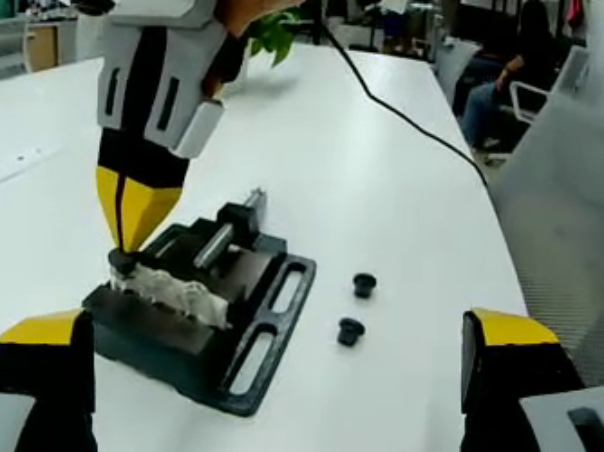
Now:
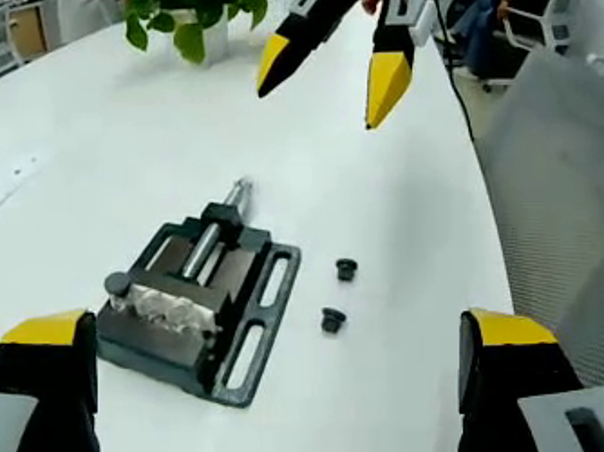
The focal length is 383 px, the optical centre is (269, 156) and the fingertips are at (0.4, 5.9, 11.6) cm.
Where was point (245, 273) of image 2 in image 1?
[259, 275]
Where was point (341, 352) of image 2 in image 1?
[356, 363]
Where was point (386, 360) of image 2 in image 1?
[398, 373]
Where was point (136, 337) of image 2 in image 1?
[138, 322]
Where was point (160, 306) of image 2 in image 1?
[166, 290]
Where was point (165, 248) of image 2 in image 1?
[172, 245]
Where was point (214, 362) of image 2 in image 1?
[220, 361]
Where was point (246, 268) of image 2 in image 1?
[261, 270]
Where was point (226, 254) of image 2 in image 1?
[241, 254]
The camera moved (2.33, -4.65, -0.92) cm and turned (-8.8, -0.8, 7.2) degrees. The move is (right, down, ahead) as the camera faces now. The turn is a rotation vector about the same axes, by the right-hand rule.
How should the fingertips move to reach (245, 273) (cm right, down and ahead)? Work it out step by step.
Match in image 1: (259, 275)
Lens distortion: small
Corrected for the turn = (259, 275) rotated by (8.8, 0.8, -7.2) degrees = (275, 213)
Disparity in y = 213 - 273 = -60 px
Pixels from centre = 213 - 156 = 57 px
Depth = (focal length * move down - pixels from centre * move ahead) / disparity = (383 * (-4.65) - 57 * (-0.92)) / (-60) = (-1780.95 - (-52.44)) / (-60) = -1728.51 / (-60) = 28.8 cm
Right of the camera: about -1.9 cm
Down from the camera: about 9.2 cm
Offset = (right, down, depth) - fingertips = (-1.9, 9.2, 28.8) - (0.4, 5.9, 11.6) = (-2.3, 3.3, 17.2) cm
Would closing now pinch that exact spot? no
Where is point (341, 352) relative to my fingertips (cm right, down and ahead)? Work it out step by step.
Match in image 1: (356, 363)
Lens distortion: significant, but it mostly cancels in the depth
Corrected for the turn = (356, 363) rotated by (8.8, 0.8, -7.2) degrees = (376, 281)
Disparity in y = 281 - 352 = -71 px
Pixels from centre = 281 - 156 = 125 px
Depth = (focal length * move down - pixels from centre * move ahead) / disparity = (383 * (-4.65) - 125 * (-0.92)) / (-71) = (-1780.95 - (-115)) / (-71) = -1665.95 / (-71) = 23.5 cm
Right of the camera: about 4.9 cm
Down from the camera: about 13.6 cm
Offset = (right, down, depth) - fingertips = (4.9, 13.6, 23.5) - (0.4, 5.9, 11.6) = (4.5, 7.7, 11.9) cm
Would closing now pinch that exact spot? no
